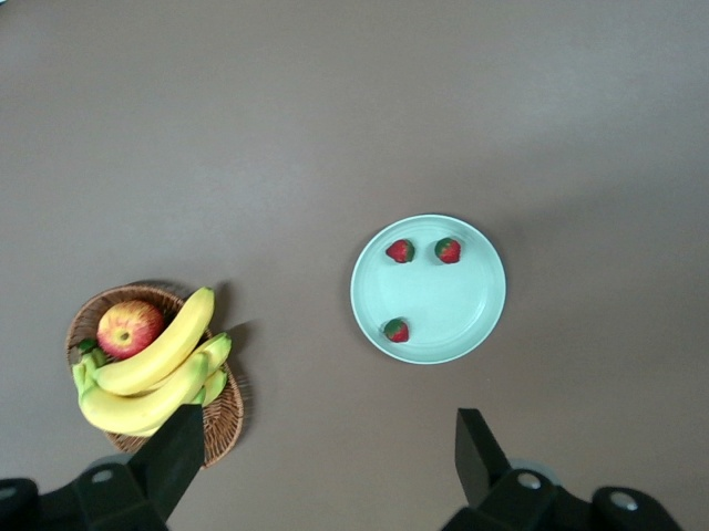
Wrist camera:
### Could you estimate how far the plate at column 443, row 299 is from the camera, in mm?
576 millimeters

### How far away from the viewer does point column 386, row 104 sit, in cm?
53.4 centimeters

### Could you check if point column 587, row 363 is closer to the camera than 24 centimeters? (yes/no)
no

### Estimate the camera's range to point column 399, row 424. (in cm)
61.8 centimeters

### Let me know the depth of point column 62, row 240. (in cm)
57.4 centimeters

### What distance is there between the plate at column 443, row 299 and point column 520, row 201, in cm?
16.1 centimeters

